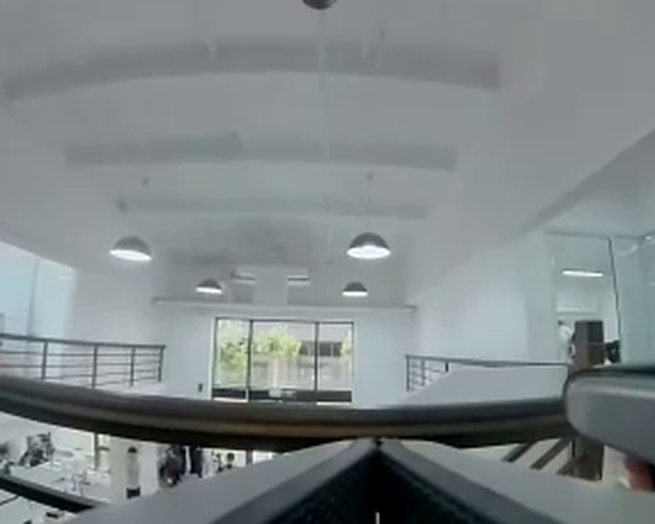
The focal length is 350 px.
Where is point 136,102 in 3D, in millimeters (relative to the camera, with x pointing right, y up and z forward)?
(-2224, 1835, 3609)

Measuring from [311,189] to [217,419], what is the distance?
16.385 feet

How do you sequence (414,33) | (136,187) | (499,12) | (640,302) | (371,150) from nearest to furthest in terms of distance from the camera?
(499,12), (414,33), (640,302), (371,150), (136,187)

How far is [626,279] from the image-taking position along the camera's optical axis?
3.13 meters

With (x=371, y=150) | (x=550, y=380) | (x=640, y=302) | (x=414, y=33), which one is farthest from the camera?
(x=371, y=150)

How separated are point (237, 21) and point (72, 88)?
2.01 m

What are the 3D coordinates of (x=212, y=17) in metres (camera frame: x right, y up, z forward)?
(-1.035, 2.116, 2.624)

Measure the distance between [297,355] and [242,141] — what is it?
4341 mm

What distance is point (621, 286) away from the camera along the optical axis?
312.0 centimetres

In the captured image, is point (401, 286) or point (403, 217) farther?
point (401, 286)

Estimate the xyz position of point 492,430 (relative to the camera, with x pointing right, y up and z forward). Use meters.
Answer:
(0.290, -0.303, 0.534)

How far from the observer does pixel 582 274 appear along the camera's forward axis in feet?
10.69

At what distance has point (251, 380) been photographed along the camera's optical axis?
6943 mm

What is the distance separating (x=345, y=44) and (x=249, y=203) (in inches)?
130.00

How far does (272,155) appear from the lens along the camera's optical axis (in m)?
4.53

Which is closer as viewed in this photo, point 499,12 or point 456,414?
point 456,414

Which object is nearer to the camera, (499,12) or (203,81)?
(499,12)

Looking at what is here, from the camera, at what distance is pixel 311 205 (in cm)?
570.3

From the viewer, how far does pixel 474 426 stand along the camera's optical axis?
1.763ft

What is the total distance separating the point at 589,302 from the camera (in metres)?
3.20

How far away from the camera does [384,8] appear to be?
2.39m

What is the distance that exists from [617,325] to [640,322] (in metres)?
0.31

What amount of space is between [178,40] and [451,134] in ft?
10.61
